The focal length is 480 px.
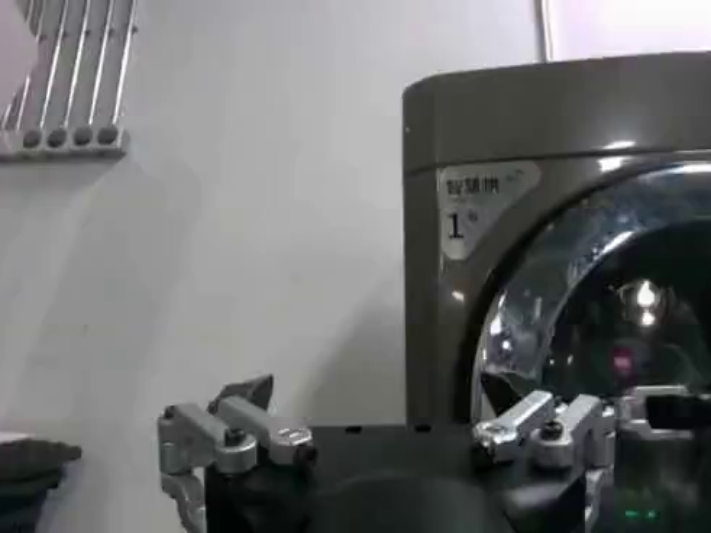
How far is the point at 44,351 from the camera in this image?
1582mm

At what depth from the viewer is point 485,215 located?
607mm

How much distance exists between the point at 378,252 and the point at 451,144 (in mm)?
851

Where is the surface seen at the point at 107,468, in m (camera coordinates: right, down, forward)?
(-0.752, 0.613, 1.440)

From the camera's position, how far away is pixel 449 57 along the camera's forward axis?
161.9 centimetres

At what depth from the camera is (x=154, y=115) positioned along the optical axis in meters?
1.76

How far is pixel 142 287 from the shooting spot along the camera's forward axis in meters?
1.58

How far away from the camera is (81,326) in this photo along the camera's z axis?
1.58 meters

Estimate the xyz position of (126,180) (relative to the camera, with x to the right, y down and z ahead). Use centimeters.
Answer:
(-81.5, -30.6, 170.7)

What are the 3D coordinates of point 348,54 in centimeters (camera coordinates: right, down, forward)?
(-2.6, -74.7, 169.1)

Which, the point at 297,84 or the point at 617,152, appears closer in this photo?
the point at 617,152

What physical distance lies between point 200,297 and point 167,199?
385 millimetres

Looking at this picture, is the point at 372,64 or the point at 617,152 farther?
the point at 372,64

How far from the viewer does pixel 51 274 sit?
5.431 feet

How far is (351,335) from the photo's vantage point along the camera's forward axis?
142.6 cm

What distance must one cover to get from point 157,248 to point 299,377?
26.12 inches

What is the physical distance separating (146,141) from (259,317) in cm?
80.6

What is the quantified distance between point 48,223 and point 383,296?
123.8cm

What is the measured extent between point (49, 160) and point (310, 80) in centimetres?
101.4

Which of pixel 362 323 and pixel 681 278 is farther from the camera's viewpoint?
pixel 362 323

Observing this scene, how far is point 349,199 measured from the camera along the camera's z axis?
154.4 cm
